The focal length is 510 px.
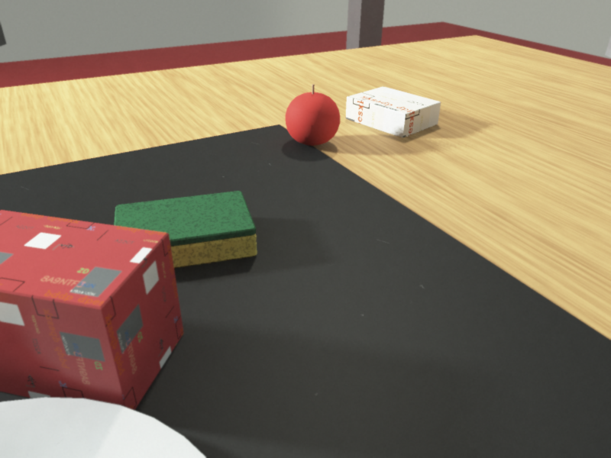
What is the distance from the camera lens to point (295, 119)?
54.9cm

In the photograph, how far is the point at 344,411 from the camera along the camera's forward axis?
0.870 ft

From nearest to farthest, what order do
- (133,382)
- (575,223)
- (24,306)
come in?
1. (24,306)
2. (133,382)
3. (575,223)

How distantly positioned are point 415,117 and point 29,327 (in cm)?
48.6

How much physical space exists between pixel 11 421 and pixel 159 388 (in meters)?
0.070

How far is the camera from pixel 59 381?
256mm

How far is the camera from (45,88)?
77.4 centimetres

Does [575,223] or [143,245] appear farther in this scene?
[575,223]

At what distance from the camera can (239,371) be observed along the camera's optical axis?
11.34 inches

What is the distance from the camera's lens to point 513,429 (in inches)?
10.10

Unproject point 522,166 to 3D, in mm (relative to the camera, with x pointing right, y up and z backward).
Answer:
(230, 66, -540)

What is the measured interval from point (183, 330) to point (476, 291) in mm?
198

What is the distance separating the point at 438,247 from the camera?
0.400 meters

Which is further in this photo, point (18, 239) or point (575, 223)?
point (575, 223)

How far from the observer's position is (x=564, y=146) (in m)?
0.591

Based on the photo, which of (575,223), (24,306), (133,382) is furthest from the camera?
(575,223)

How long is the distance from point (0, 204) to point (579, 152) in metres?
0.596

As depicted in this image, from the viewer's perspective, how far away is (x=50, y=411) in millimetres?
246

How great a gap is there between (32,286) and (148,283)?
0.172ft

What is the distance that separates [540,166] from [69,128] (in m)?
0.548

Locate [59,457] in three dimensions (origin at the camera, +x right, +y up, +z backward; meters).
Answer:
(-0.111, -0.103, -0.229)

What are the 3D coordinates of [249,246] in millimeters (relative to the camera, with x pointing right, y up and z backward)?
(-42, -13, -379)

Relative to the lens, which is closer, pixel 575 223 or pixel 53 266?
pixel 53 266
